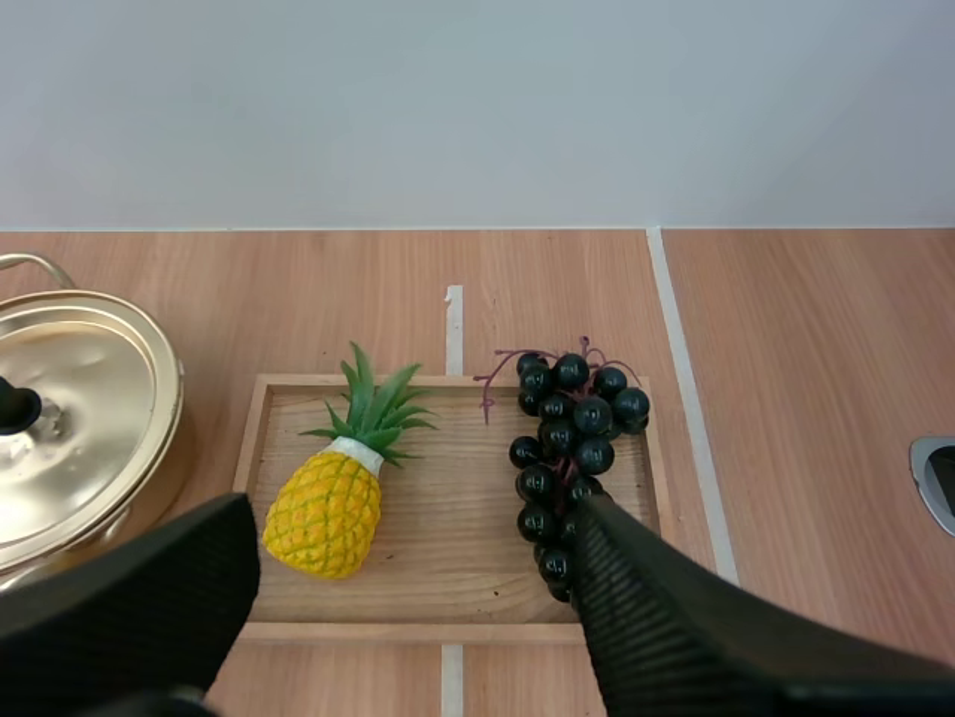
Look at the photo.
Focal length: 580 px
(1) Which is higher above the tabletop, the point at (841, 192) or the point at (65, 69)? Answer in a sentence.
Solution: The one that's higher is the point at (65, 69).
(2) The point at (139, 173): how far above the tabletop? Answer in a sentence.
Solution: Relative to the tabletop, the height of the point at (139, 173) is 6.1 cm.
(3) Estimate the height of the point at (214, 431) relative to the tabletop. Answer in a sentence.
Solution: The point at (214, 431) is 0.0 cm above the tabletop.
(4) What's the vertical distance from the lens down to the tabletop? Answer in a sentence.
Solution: The lens's height over the tabletop is 36.2 cm.
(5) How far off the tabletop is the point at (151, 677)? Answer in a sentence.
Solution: Relative to the tabletop, the height of the point at (151, 677) is 26.8 cm.
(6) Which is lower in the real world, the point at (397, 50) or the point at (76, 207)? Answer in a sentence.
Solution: Of the point at (397, 50) and the point at (76, 207), the point at (76, 207) is lower.
